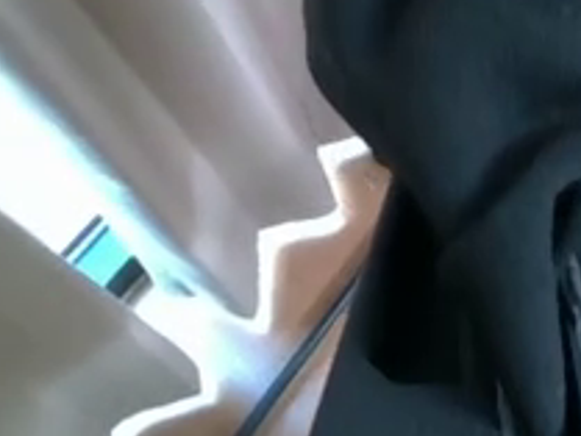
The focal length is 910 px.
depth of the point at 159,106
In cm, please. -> 108.2 cm
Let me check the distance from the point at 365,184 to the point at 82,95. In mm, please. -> 635 mm
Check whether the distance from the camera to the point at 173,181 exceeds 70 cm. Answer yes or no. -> yes
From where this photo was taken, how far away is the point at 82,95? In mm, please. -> 884 mm
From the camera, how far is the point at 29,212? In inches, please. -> 38.3 in
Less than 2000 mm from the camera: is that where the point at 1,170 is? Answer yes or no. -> yes
